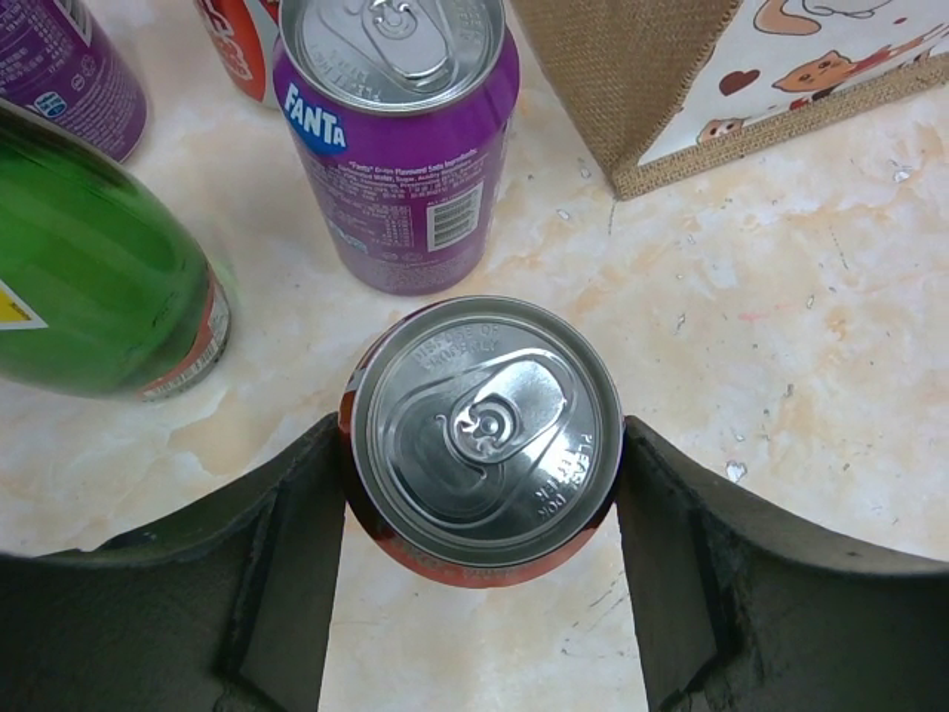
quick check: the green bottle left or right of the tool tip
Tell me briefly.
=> Going by the photo, left.
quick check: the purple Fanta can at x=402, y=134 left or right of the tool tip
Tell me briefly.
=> Going by the photo, left.
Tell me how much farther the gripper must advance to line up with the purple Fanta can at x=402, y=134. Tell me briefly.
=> About 1.9 inches.
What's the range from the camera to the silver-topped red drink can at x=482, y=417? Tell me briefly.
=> Looks like 4.7 inches.
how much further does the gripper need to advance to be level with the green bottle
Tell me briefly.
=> About 1.1 inches.
